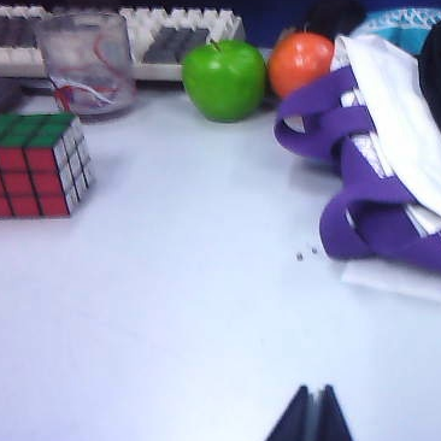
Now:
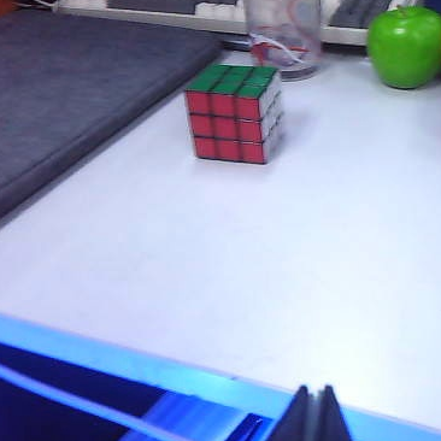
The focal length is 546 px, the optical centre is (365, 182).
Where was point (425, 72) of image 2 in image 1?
[246, 104]
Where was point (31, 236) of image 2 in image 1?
out of view
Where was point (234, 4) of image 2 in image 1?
[34, 46]
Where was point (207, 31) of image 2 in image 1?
[3, 78]
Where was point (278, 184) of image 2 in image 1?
[86, 237]
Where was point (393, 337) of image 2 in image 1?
[210, 380]
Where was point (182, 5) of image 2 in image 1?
out of view
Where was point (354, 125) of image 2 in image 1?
[174, 164]
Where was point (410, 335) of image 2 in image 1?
[228, 374]
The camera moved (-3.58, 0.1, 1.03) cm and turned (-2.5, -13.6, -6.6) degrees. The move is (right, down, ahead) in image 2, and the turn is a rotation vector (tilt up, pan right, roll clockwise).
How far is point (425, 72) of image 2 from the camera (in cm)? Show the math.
Match in image 1: (246, 104)
Lens distortion: small
With the camera's turn undone = (246, 104) rotated by (2.5, 13.6, 6.6) degrees = (388, 76)
Disparity in x = 388 - 425 = -37 px
Pixels from centre = 388 - 365 = 23 px
Depth = (focal length * move right - pixels from centre * move ahead) / disparity = (546 * (-3.58) - 23 * 1.03) / (-37) = (-1954.68 - 23.69) / (-37) = -1978.37 / (-37) = 53.5 cm
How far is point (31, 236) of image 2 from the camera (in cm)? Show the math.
Match in image 1: out of view, so can't triangulate
Depth by eye: about 35.3 cm
